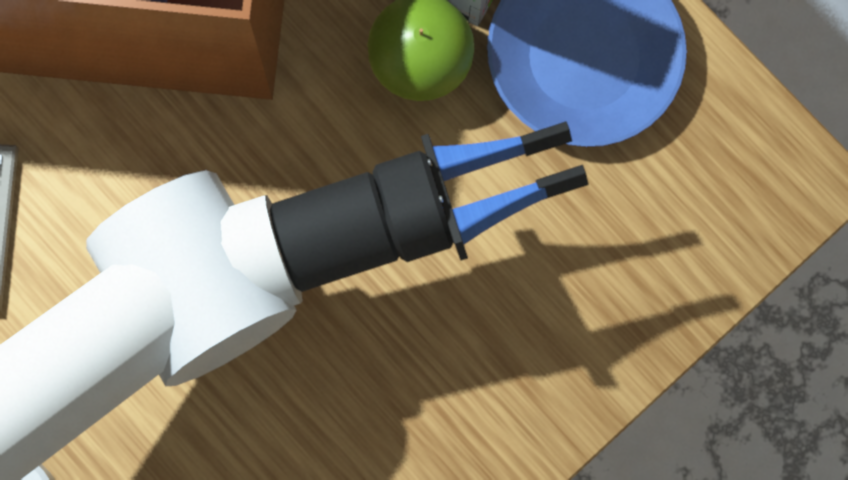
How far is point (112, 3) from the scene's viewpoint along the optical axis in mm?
1255

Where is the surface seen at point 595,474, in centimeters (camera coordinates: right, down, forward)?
(21.0, 28.7, 228.0)

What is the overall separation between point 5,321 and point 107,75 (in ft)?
0.676

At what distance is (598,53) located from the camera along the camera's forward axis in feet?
4.838

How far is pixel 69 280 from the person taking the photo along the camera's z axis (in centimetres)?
144.4

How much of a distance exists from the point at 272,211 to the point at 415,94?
0.577 ft

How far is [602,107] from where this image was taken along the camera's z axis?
1.467 metres

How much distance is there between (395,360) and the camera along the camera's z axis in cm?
143.5

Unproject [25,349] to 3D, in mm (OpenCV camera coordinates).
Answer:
(-265, 73, 1239)

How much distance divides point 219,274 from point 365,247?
0.103 meters

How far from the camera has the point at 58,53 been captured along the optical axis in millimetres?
1395

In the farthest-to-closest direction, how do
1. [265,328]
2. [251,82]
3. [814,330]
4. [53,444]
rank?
[814,330]
[251,82]
[265,328]
[53,444]

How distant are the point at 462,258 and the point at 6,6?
1.182 ft

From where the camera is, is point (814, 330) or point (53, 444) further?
point (814, 330)

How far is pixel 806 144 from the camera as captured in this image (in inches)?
57.77

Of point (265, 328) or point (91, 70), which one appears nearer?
point (265, 328)

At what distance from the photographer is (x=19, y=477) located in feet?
4.044
